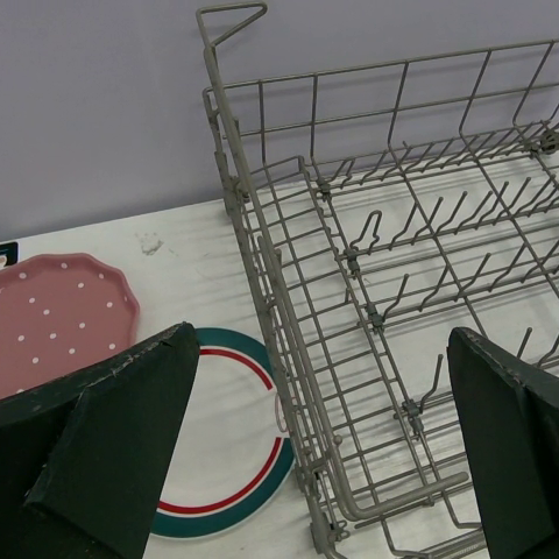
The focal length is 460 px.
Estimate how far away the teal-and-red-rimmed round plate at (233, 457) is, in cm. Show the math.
Real size ≈ 18.5 cm
Edge pixels: (213, 533), (257, 341)
Size in pixels = sqrt((257 - 213)^2 + (533 - 341)^2) = 197 px
Distance from the camera = focal length * real size / size in pixels = 460 * 18.5 / 197 = 43.2 cm
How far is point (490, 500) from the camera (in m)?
0.108
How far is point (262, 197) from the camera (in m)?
0.581
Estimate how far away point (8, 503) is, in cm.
6.7
